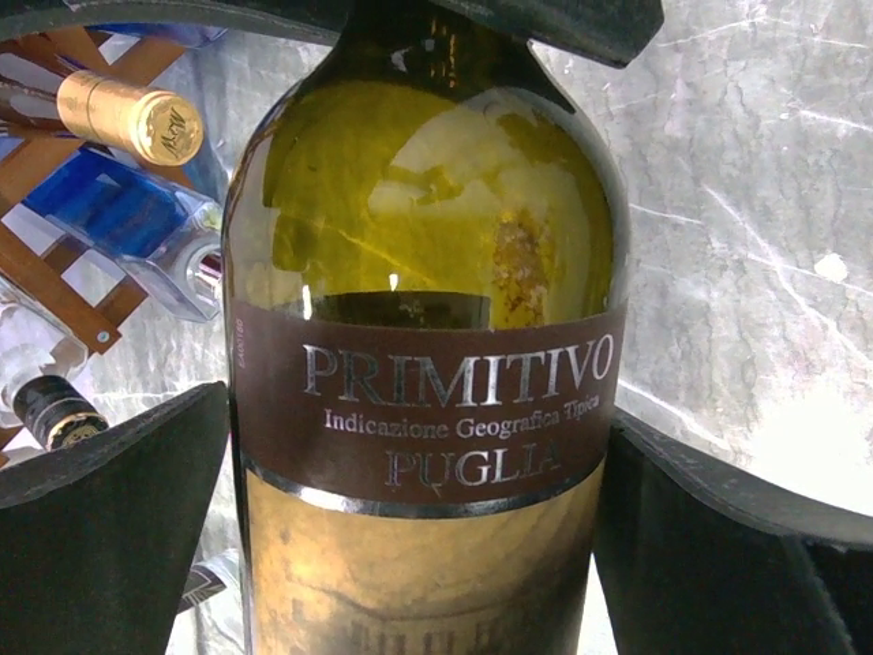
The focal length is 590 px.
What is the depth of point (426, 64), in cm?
8.9
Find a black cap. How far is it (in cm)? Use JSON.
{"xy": [55, 410], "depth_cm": 28.8}
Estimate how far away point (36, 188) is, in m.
0.375
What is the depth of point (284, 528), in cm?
9.6
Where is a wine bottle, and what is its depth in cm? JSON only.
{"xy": [424, 231], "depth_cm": 8.5}
